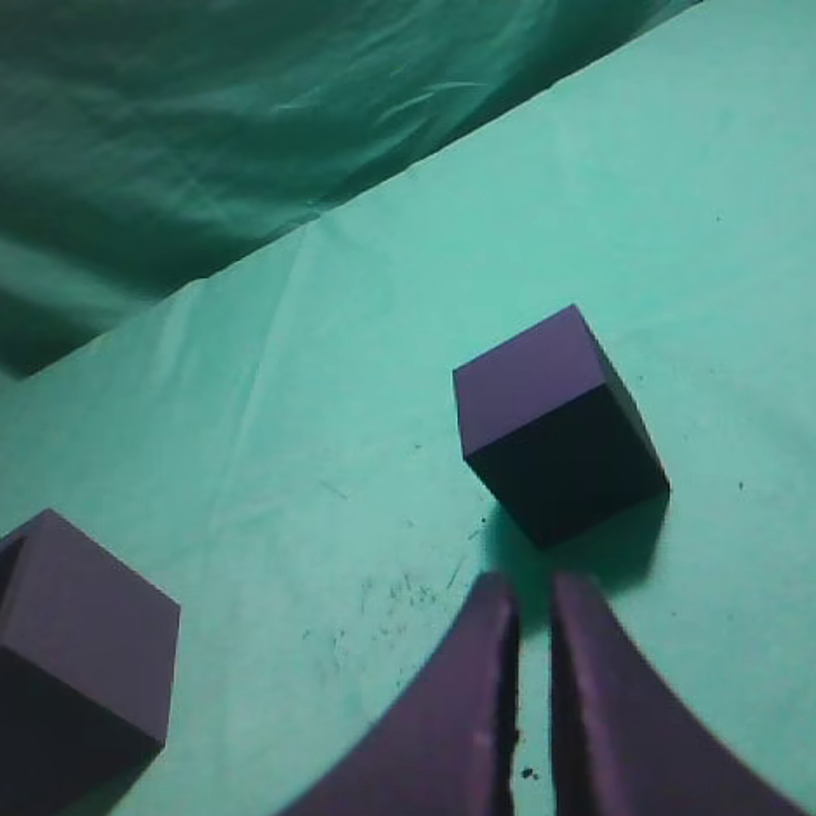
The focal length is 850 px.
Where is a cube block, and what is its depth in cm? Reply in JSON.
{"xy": [73, 635], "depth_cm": 31.7}
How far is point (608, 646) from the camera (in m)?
0.094
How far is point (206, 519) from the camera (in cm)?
45.2
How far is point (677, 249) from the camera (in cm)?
40.2
